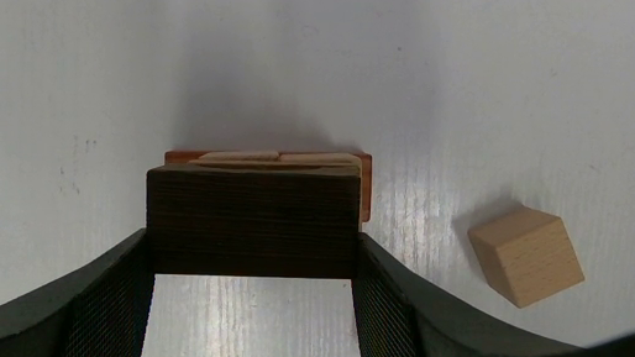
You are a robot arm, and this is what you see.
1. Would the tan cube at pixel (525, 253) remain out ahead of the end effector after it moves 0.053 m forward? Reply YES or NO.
NO.
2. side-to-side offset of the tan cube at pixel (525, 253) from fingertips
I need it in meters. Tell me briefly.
Close to 0.109 m to the right.
